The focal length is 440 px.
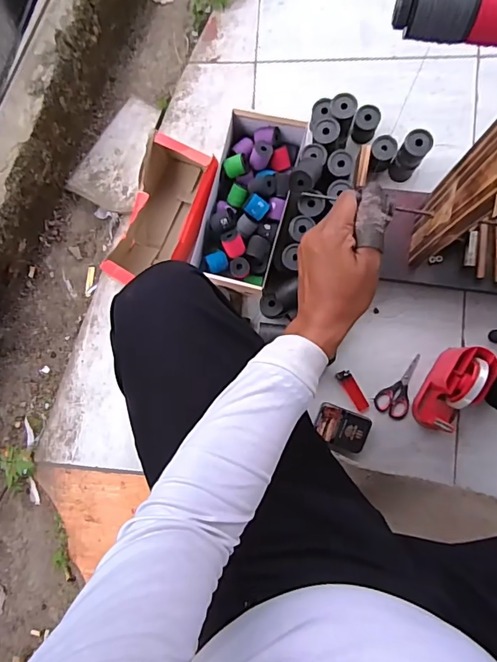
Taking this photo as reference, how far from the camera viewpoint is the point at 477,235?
0.757m

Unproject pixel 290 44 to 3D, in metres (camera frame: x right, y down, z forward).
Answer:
(0.075, -0.534, 0.878)

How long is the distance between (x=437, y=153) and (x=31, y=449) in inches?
37.70

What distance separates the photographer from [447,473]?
31.61 inches

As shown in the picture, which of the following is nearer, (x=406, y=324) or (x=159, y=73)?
(x=406, y=324)

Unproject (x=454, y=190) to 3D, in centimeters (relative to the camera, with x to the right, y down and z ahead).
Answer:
(26.0, -17.6, 60.1)

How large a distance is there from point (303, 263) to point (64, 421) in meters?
0.617

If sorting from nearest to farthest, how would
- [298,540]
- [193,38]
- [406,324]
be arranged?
[298,540], [406,324], [193,38]

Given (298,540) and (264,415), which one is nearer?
(264,415)

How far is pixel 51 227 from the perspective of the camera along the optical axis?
90.1 centimetres

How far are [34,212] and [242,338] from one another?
0.607 metres

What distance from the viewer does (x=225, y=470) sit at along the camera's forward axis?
392 millimetres

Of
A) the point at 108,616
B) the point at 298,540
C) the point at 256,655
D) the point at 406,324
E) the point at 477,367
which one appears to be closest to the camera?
the point at 108,616

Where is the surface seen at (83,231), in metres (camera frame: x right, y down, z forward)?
(-0.353, -0.209, 0.924)

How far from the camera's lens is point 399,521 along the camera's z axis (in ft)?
2.461

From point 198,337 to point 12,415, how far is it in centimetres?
63.5

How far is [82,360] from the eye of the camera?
849mm

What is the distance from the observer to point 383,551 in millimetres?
493

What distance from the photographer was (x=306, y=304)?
1.546 ft

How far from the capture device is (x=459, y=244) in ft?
2.476

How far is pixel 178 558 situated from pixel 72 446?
23.50 inches

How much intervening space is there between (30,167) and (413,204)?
2.221ft

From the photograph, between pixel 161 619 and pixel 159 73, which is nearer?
pixel 161 619
